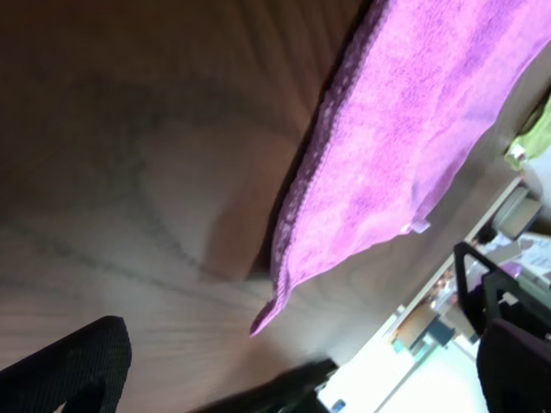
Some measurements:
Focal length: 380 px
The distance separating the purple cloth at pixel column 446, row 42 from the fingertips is 157 mm.
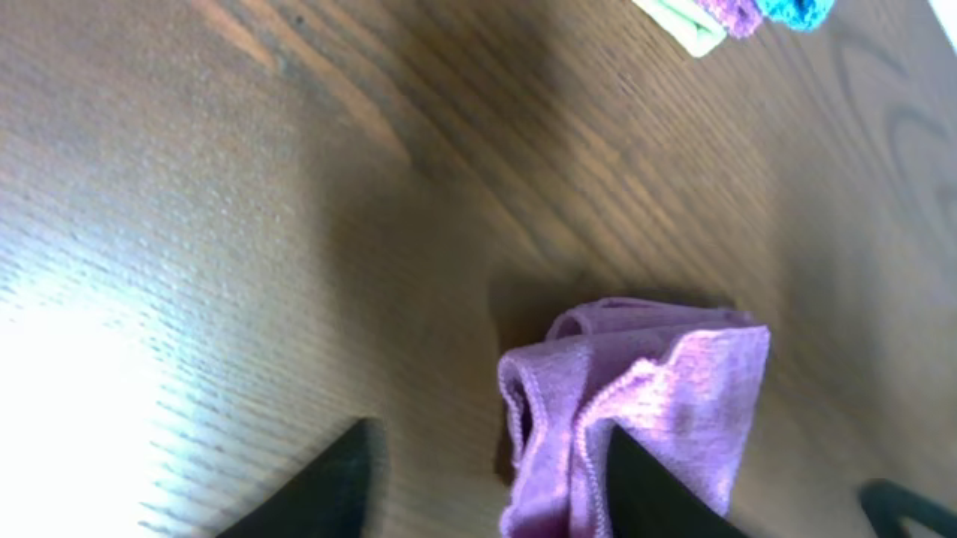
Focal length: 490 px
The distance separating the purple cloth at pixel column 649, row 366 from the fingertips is 116 mm.
